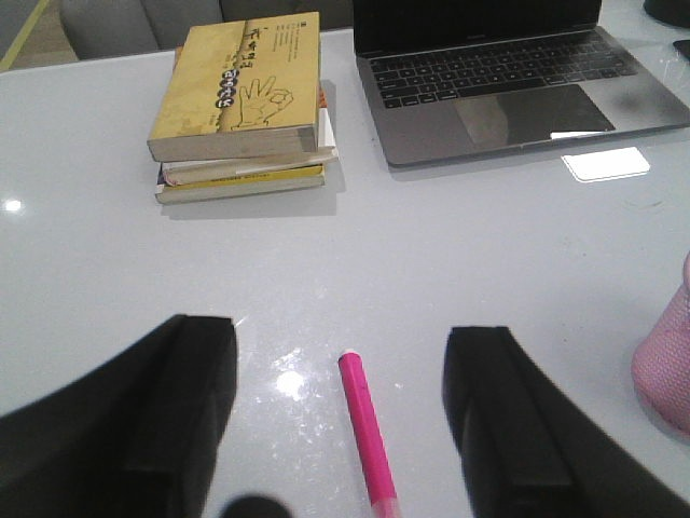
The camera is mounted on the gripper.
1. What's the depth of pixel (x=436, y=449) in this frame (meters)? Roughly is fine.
0.32
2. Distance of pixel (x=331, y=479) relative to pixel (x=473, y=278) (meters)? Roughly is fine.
0.18
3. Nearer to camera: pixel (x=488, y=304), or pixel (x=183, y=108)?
pixel (x=488, y=304)
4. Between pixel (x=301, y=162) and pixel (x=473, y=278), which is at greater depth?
pixel (x=301, y=162)
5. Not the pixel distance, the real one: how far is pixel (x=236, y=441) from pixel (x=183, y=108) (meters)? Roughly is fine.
0.30
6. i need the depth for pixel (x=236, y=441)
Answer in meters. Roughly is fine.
0.33
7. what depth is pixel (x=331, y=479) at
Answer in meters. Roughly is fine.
0.31
